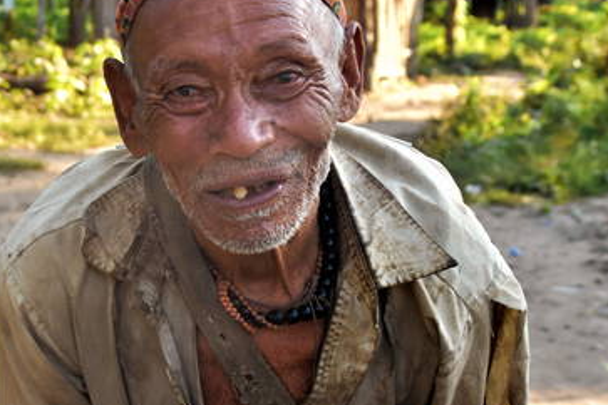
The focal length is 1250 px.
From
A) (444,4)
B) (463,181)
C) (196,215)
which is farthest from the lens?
(444,4)

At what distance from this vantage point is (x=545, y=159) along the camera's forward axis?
33.5 feet

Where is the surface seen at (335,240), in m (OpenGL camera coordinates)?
(0.05, -0.06, -2.12)

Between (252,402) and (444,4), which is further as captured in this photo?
(444,4)

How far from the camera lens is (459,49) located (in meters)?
21.8

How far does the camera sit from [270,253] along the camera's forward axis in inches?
81.6

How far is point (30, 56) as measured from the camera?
16.6 meters

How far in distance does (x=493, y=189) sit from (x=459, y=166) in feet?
2.43

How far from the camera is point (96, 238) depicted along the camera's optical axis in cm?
201

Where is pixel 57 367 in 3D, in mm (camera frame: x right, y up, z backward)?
(-395, -265, -1981)

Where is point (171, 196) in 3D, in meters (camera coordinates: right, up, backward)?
(-0.23, 0.01, -2.11)

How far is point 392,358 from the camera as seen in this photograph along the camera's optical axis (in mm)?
2038

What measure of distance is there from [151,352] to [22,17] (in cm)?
2020

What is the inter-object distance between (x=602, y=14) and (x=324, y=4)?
13.0 metres

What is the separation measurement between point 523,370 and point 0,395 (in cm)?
88

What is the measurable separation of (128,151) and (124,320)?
0.37 meters

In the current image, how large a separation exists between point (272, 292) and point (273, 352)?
101 millimetres

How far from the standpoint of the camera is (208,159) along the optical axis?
6.34 feet

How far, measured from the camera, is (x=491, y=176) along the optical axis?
993cm

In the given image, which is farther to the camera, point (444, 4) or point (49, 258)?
point (444, 4)

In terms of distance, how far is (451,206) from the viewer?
6.86 ft

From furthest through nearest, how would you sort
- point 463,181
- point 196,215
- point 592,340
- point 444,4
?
1. point 444,4
2. point 463,181
3. point 592,340
4. point 196,215

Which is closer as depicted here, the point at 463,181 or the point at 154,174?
the point at 154,174
